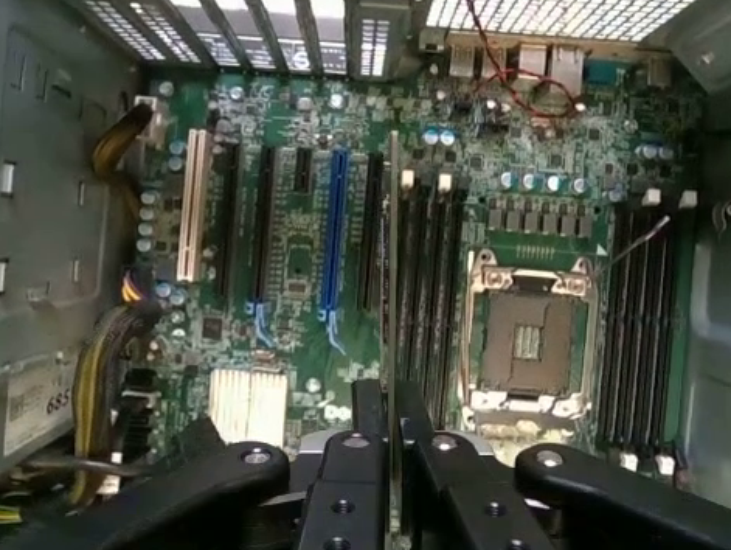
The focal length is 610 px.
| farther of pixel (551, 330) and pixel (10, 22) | pixel (551, 330) |
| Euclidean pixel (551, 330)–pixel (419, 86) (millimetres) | 160 |
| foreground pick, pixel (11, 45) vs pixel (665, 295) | pixel (11, 45) |
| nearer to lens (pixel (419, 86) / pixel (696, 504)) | pixel (696, 504) |
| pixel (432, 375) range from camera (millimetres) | 355 |
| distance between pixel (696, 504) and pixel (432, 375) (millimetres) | 260 |
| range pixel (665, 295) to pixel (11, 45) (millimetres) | 350 |
